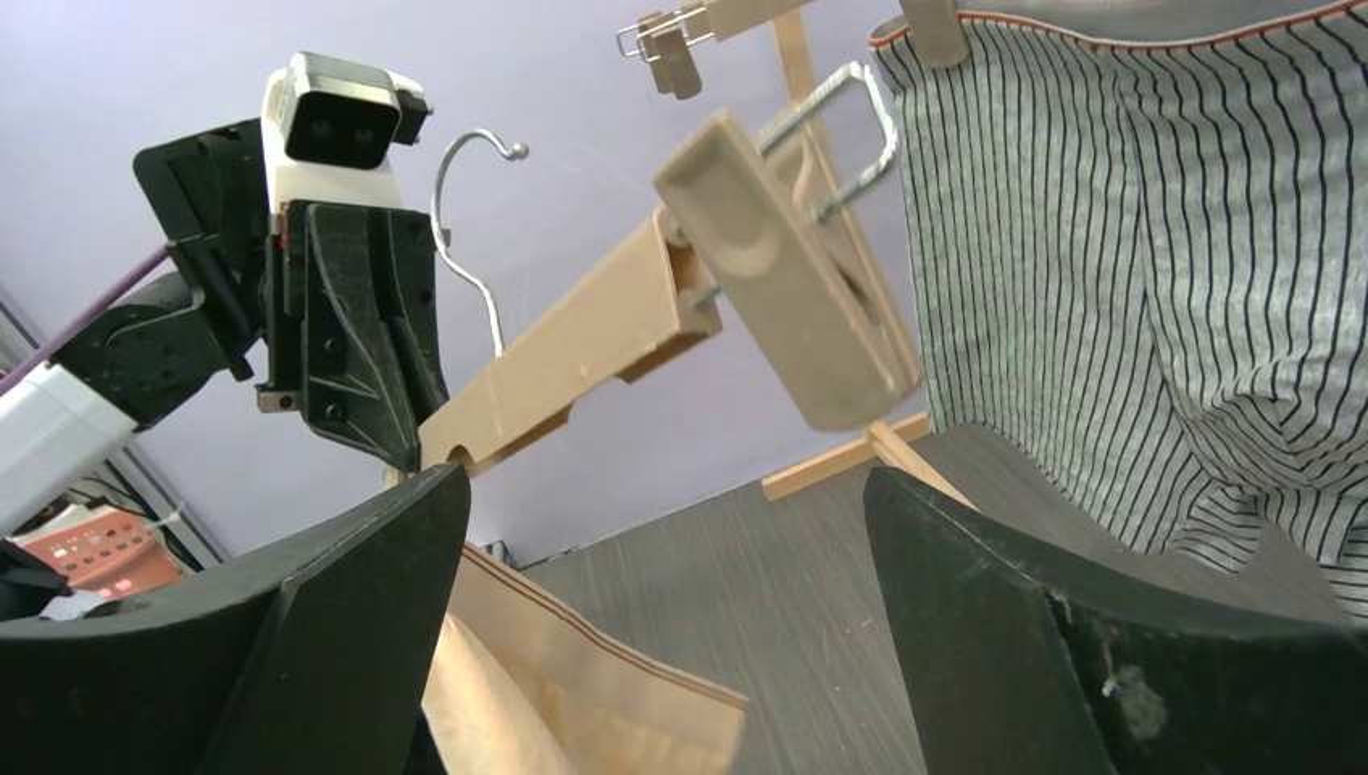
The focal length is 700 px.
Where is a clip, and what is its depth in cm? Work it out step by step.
Pixel: (786, 254)
Edge pixels: (766, 137), (880, 417)
Size in pixels = sqrt((880 - 766)^2 + (417 - 137)^2) = 302 px
Physical size ≈ 5.0 cm
Depth = focal length * physical size / size in pixels = 700 * 5.0 / 302 = 11.6 cm
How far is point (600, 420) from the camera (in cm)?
81.1
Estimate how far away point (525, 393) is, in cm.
19.5
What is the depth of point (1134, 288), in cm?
28.2
